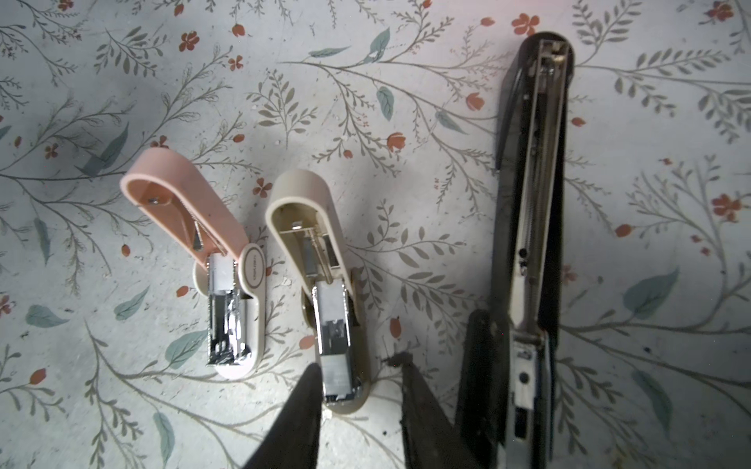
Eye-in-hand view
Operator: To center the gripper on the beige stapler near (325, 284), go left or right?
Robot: left
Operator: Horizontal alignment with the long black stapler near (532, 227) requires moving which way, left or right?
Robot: right
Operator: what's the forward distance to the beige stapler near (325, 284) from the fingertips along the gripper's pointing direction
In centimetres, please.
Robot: 3.8 centimetres
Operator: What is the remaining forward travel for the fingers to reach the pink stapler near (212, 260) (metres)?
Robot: 0.056 metres
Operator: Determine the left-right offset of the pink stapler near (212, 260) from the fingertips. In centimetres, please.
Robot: left: 7.7 centimetres
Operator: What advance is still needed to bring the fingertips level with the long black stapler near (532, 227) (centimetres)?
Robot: 4.6 centimetres
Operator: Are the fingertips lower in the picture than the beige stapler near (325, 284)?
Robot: yes
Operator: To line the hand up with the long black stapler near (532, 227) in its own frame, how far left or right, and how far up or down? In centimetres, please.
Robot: right: 8.1 centimetres and up: 3.3 centimetres
